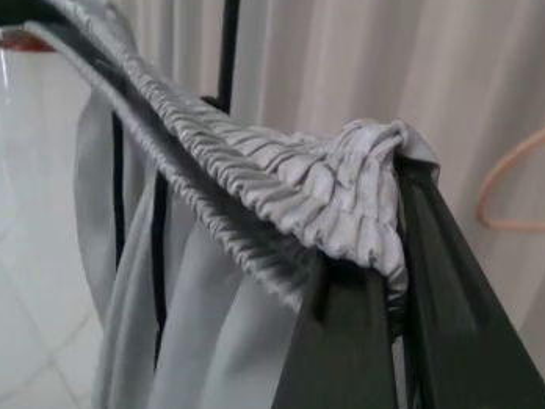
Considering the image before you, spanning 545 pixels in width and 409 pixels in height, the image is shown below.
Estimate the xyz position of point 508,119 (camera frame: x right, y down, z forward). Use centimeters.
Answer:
(52.6, -18.9, 107.5)

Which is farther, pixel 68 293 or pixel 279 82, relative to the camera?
pixel 279 82

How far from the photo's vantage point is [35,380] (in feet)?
3.97

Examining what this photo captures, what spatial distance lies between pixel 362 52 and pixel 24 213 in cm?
116.8

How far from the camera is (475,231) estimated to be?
1194 mm

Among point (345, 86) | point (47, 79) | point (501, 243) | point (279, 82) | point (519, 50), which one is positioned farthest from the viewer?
point (47, 79)

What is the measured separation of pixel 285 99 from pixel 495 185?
78.5 cm

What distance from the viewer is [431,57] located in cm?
121.7

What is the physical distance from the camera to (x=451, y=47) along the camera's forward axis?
45.19 inches

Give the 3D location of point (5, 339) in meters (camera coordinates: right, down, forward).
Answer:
(-0.626, 0.318, 1.302)

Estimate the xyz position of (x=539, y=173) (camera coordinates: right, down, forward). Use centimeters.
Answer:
(58.9, -6.9, 105.8)

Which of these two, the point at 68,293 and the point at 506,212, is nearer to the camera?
the point at 506,212

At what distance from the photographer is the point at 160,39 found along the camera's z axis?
79.90 inches

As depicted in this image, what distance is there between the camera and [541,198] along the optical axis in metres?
1.07

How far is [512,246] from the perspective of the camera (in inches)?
45.47

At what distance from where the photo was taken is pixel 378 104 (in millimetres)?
1387

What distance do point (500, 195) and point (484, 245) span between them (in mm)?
135

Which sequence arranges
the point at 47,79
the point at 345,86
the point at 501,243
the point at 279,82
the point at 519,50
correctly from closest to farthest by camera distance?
1. the point at 519,50
2. the point at 501,243
3. the point at 345,86
4. the point at 279,82
5. the point at 47,79

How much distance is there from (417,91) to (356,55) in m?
0.20

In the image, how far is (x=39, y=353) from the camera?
4.174 ft

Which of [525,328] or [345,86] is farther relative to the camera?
[345,86]

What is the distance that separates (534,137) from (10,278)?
4.536 feet

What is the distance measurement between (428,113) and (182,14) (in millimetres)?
1079
